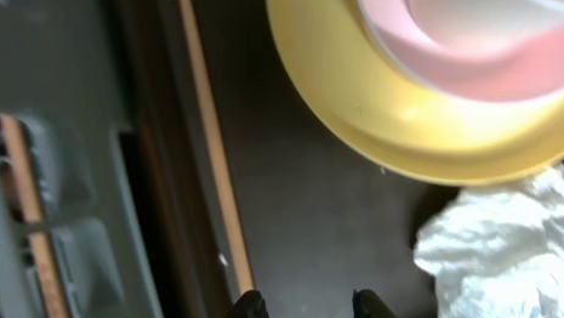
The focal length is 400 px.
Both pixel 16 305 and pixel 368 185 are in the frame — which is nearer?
pixel 16 305

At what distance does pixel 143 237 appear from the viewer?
0.654 feet

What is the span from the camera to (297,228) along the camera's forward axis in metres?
0.199

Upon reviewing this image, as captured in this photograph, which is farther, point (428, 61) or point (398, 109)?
point (398, 109)

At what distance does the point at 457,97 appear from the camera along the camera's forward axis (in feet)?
0.485

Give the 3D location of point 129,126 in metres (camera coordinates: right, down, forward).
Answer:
(-0.072, -0.015, 0.192)

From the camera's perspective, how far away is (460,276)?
0.167 metres

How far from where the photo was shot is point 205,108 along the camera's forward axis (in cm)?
19.9

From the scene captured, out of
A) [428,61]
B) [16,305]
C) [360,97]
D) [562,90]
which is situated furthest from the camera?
[360,97]

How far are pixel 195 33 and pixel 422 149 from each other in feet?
0.413

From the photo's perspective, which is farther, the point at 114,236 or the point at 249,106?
the point at 249,106

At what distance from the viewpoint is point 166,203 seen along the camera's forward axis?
19.8cm

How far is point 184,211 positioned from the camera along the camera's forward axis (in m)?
0.199

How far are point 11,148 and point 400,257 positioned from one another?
190mm

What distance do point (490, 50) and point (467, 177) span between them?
0.057 meters

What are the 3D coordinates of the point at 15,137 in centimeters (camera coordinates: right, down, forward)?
(-11.8, -0.9, 18.0)

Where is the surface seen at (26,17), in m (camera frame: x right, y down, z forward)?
(-0.088, -0.049, 0.141)

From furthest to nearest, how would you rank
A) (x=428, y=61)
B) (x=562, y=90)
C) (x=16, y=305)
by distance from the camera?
1. (x=428, y=61)
2. (x=562, y=90)
3. (x=16, y=305)

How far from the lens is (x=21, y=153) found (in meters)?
0.180

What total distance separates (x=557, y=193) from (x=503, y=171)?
1.12 inches

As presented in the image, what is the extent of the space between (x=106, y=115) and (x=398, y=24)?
13.6 cm

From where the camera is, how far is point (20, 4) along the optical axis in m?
0.143

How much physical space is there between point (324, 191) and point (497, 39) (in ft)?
0.334
